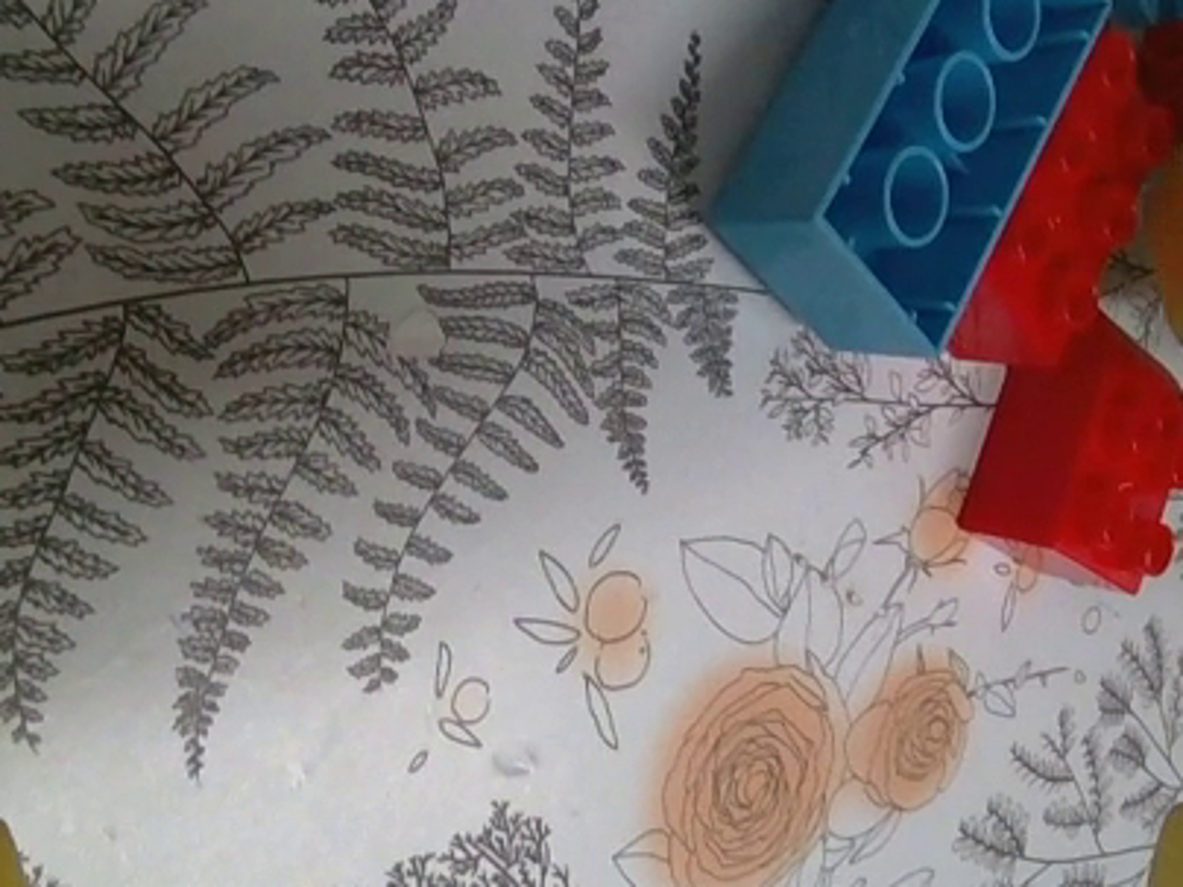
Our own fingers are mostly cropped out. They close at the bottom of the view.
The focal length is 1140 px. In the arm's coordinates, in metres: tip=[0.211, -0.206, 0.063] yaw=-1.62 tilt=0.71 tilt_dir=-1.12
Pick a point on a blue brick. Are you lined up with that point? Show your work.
Blue brick: at (953, 103)
Going straight down, the gripper lands at: (327, 696)
Offset right in the picture ≈ 0.087 m
Offset up in the picture ≈ 0.071 m
Picture right, in the arm's axes = (cos(yaw), sin(yaw)) = (cos(-1.62), sin(-1.62)) = (-0.049, -0.999)
Picture up, in the arm's axes = (-sin(yaw), cos(yaw)) = (0.999, -0.049)
Move = offset right × picture right + offset up × picture up = 0.087 × (-0.049, -0.999) + 0.071 × (0.999, -0.049) = (0.067, -0.090) m
Target = tip + move = (0.211, -0.206) + (0.067, -0.090) = (0.278, -0.296) m
Distance to move = √(0.067² + (-0.090)²) = 0.112 m
Lined up (within 0.02 m)? 0.112 ≥ 0.02, so no
